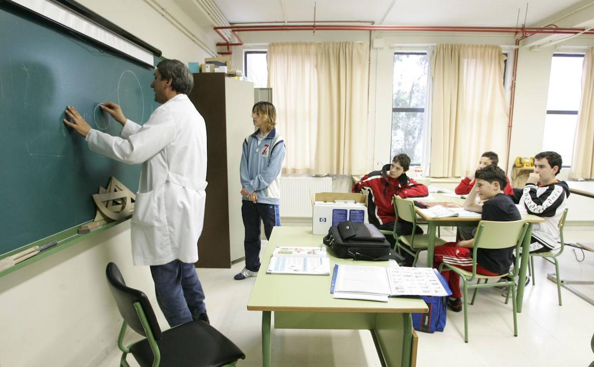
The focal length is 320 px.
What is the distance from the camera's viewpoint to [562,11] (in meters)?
4.03

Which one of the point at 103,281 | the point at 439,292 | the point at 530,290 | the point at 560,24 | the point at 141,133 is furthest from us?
the point at 560,24

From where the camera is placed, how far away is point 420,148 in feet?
16.3

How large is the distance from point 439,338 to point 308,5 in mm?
3720

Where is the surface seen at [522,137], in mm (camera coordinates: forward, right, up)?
(4809, 3426, 691)

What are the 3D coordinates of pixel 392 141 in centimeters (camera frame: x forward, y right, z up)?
(495, 149, 65)

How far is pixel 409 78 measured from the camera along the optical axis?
4824 millimetres

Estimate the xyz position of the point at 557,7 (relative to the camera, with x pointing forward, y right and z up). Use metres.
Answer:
(3.89, 3.20, 2.16)

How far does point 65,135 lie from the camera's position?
1.48m

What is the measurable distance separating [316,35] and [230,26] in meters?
1.23

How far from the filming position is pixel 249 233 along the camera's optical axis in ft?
9.73

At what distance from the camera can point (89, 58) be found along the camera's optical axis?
1.66 meters

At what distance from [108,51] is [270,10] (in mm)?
2720

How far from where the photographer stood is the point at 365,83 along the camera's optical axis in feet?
15.0

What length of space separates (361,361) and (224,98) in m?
2.44

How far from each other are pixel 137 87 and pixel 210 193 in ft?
4.15

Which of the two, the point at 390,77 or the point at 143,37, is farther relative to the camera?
the point at 390,77

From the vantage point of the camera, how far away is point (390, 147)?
4816 millimetres

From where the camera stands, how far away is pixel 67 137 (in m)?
1.50

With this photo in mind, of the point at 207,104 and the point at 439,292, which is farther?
the point at 207,104

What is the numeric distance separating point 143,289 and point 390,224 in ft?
7.38

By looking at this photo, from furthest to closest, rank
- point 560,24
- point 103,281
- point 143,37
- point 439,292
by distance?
point 560,24
point 143,37
point 103,281
point 439,292

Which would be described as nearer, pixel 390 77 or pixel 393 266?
pixel 393 266
